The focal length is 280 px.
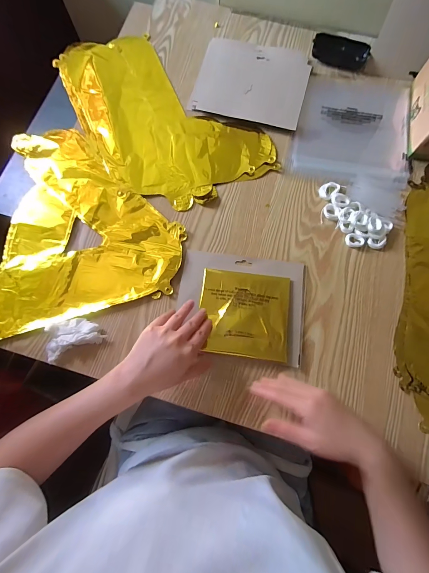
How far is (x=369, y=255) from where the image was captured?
47.3 centimetres

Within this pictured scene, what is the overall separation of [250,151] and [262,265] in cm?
22.6

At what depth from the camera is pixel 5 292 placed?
467 millimetres

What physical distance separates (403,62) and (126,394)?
0.78 meters

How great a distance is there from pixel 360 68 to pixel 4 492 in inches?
34.64

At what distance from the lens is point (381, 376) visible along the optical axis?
16.57 inches

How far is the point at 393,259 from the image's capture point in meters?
0.47

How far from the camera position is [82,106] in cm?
55.5

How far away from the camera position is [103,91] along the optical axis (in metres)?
0.57

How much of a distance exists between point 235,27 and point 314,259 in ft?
1.82

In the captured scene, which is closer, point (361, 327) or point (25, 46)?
point (361, 327)

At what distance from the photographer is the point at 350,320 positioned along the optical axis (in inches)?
17.47

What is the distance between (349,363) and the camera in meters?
0.43

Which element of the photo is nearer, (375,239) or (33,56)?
(375,239)

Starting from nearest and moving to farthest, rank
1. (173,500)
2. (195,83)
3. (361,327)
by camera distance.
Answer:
(173,500), (361,327), (195,83)

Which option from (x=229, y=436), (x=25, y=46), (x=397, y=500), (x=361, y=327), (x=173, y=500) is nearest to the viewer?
(x=173, y=500)

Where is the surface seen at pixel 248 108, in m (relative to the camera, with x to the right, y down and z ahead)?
(0.066, -0.347, 0.556)

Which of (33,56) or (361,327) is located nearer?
(361,327)

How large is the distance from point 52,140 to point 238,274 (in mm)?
444

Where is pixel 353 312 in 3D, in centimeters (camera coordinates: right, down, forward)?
(21.9, 4.1, 44.8)

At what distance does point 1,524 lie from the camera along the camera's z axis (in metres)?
0.25

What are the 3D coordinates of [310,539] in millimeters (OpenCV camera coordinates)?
(82, 216, 243)

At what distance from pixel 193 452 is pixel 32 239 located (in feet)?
1.38
